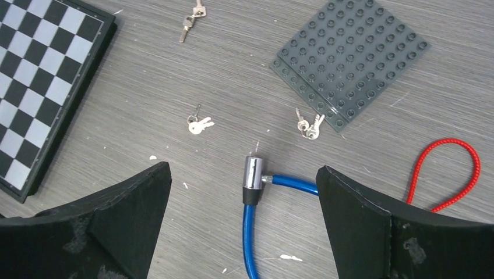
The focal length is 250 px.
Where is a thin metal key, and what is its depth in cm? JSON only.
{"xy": [313, 131], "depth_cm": 32.1}
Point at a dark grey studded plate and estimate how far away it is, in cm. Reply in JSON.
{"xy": [350, 52], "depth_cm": 30.5}
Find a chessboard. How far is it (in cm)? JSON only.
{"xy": [57, 32], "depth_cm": 39.1}
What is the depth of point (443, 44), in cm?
30.4
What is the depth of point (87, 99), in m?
0.394
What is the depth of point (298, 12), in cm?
34.2
